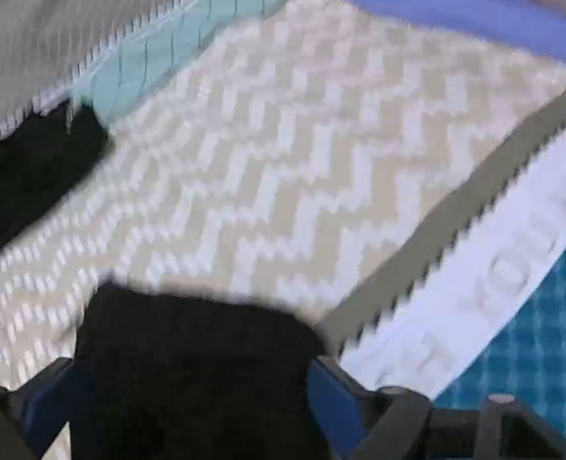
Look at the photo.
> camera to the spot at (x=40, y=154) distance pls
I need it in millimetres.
385 millimetres
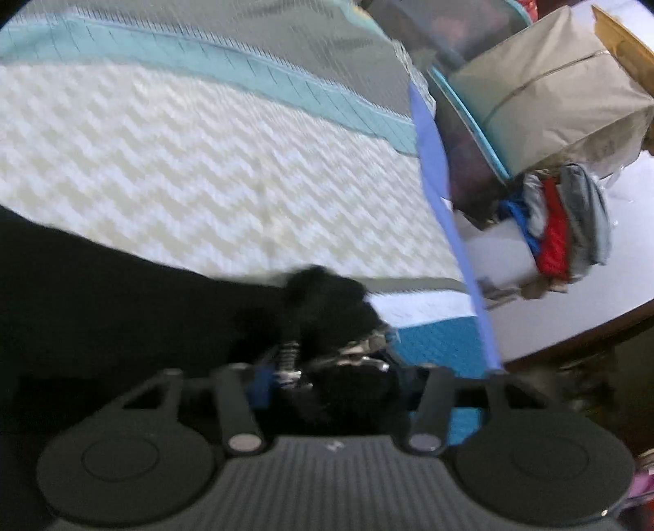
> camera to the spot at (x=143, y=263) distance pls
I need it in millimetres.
167 millimetres
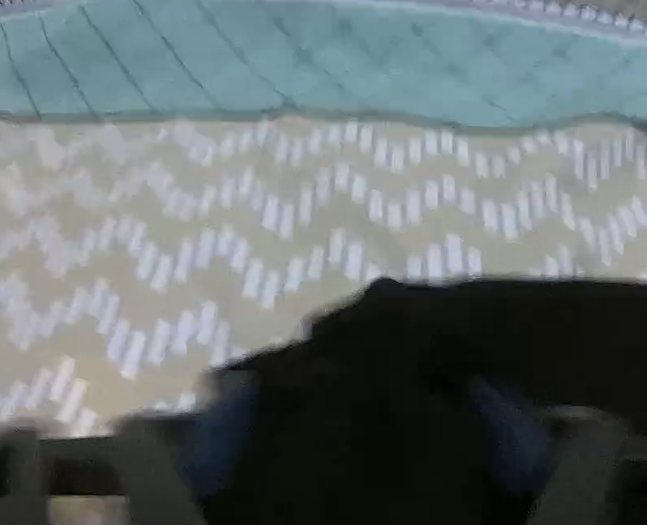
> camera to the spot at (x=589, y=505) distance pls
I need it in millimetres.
69 millimetres
